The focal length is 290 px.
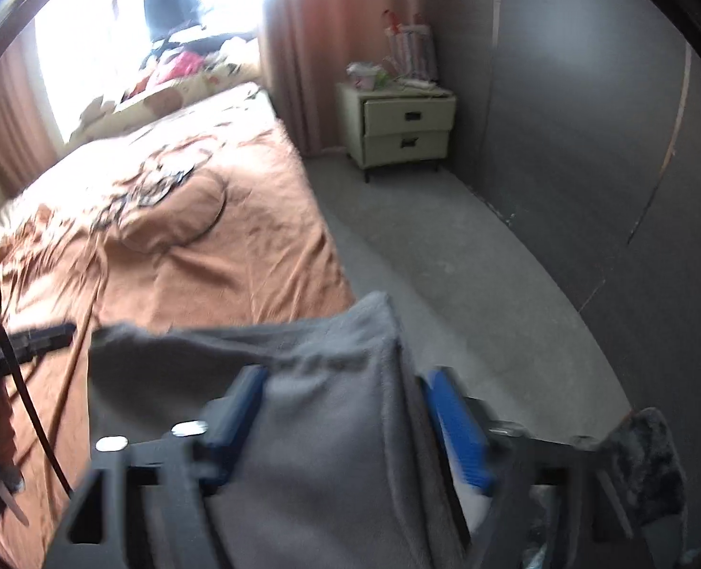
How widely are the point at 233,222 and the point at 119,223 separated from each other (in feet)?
0.80

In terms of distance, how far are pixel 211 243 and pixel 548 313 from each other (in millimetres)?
1030

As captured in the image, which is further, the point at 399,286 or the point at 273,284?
the point at 399,286

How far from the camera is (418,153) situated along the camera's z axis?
1.44 metres

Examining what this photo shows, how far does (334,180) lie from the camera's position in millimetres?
1507

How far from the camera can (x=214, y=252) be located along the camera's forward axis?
381mm

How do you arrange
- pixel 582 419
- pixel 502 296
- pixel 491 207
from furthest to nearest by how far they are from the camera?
pixel 491 207
pixel 502 296
pixel 582 419

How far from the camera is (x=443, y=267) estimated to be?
3.475 feet

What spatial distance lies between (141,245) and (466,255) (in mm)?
1038

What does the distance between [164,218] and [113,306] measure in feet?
0.53

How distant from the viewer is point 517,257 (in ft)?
3.57

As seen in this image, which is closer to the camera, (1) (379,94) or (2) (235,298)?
(2) (235,298)

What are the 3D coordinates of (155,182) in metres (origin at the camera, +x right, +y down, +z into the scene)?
(-0.390, -0.210, 0.500)

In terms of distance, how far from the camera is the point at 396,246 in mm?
1141

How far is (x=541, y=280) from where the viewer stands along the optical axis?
3.300 feet

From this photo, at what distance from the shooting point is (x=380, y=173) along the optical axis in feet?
5.10

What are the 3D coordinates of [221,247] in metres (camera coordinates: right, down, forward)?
(-0.175, -0.051, 0.388)
